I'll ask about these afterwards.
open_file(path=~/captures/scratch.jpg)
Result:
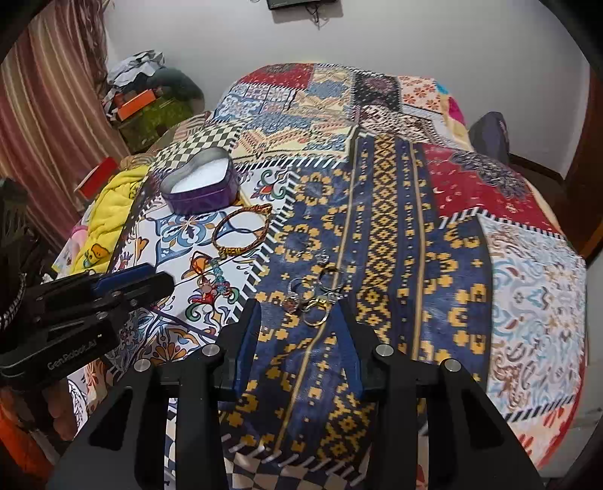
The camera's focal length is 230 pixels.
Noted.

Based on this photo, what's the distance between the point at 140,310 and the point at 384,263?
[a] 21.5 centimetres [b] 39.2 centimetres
a
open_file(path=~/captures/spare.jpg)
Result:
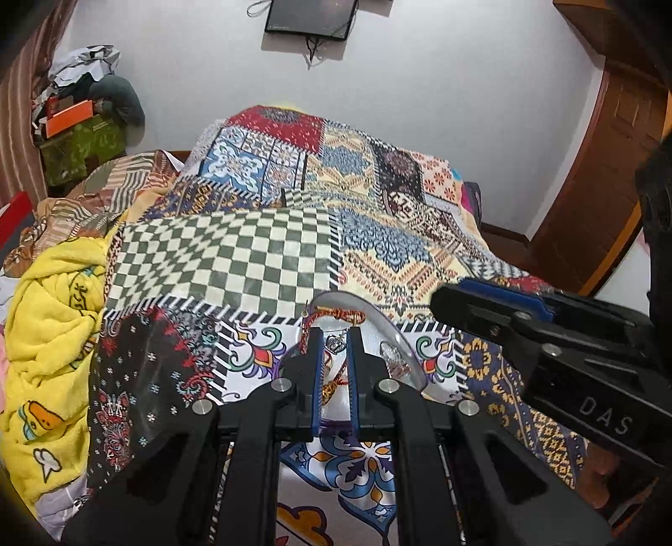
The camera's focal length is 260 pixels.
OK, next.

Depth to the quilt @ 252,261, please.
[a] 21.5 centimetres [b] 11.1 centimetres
a
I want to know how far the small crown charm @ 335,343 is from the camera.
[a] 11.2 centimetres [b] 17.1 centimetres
b
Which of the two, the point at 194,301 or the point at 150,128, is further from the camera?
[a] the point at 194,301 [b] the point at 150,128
b
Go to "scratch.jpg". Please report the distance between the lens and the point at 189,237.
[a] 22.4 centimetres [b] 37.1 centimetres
a
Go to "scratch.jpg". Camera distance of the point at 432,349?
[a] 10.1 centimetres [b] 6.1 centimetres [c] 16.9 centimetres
a
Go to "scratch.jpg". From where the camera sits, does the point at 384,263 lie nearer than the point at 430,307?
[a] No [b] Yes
a
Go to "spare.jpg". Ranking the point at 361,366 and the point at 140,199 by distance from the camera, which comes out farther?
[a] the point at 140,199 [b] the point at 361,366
a
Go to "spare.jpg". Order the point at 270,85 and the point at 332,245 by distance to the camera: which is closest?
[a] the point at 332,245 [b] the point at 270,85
a
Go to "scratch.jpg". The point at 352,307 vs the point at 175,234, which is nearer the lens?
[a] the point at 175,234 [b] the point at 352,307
b
